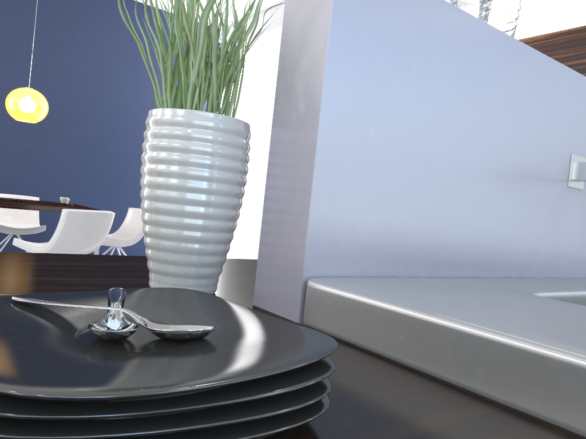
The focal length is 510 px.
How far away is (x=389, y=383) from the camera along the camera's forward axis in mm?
414

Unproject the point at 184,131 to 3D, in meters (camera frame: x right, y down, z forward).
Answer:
(-0.14, -0.11, 0.65)

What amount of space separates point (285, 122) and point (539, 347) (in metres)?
0.40

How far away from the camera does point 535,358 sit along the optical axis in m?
0.37

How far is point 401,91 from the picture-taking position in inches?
26.5

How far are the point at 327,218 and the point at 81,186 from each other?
21.4 ft

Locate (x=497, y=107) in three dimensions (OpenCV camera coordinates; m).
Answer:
(0.33, -0.18, 0.81)

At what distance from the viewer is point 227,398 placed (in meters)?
0.26

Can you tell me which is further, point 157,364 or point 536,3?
point 536,3

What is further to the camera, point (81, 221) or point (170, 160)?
point (81, 221)

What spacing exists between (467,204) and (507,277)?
0.18 m

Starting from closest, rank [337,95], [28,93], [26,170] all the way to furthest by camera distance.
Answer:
1. [337,95]
2. [28,93]
3. [26,170]

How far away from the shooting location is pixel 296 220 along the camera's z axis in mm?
614

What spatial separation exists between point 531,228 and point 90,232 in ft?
12.0

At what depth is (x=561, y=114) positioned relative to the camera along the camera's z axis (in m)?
0.93

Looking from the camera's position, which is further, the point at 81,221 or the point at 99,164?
the point at 99,164

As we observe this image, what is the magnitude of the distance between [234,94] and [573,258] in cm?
75

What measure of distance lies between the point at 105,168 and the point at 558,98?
6472 mm

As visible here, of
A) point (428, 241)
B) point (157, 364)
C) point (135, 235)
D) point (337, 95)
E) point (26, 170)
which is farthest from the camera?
point (26, 170)

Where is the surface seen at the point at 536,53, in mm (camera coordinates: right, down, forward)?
(414, -282, 862)

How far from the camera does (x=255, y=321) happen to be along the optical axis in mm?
389

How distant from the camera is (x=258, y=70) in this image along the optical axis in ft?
23.5

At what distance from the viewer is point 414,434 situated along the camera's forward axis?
0.32m
